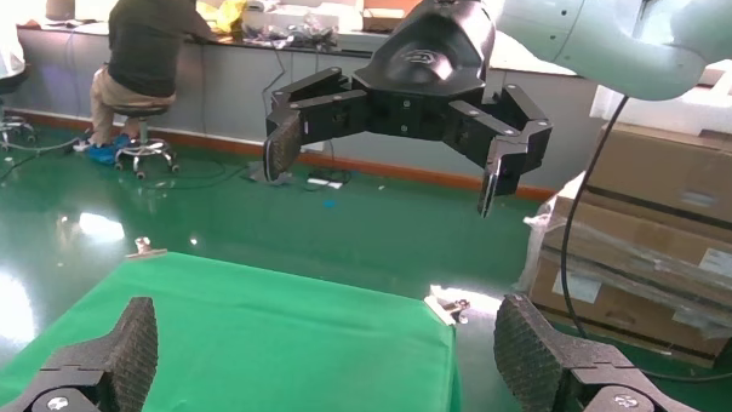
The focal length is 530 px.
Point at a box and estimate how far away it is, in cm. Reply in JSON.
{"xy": [719, 187], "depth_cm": 164.7}
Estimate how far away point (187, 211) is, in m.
2.954
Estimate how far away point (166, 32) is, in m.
3.005
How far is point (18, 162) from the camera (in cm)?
342.1
